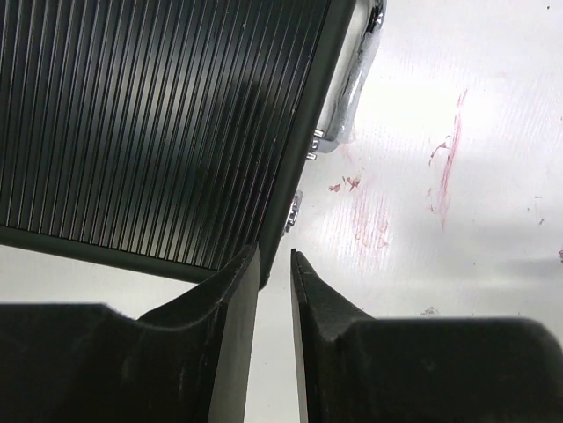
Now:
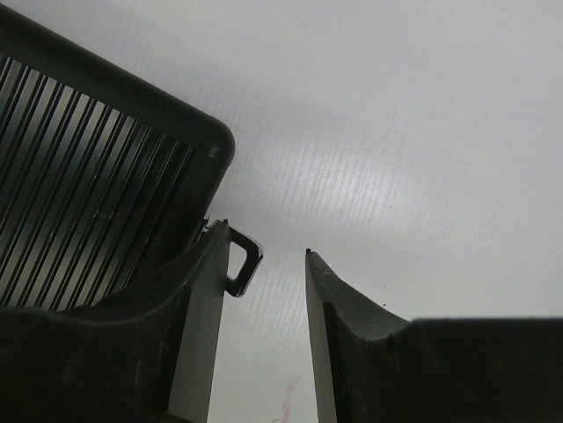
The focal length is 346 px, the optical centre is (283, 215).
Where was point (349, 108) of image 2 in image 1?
out of view
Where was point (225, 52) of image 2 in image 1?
out of view
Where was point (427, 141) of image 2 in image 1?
out of view
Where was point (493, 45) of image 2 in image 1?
out of view
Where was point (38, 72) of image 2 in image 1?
out of view
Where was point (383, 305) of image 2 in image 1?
[547, 6]
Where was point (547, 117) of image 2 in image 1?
out of view
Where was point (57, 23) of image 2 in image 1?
out of view
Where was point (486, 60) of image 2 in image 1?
out of view
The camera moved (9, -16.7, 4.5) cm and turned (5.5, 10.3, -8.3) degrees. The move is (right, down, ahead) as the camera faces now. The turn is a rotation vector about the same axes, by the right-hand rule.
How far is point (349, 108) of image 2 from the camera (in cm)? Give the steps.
Same point in image 1: out of view, so can't triangulate
Depth ≈ 20.9 cm
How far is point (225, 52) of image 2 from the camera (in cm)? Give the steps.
Same point in image 1: out of view, so can't triangulate
Depth ≈ 18.1 cm
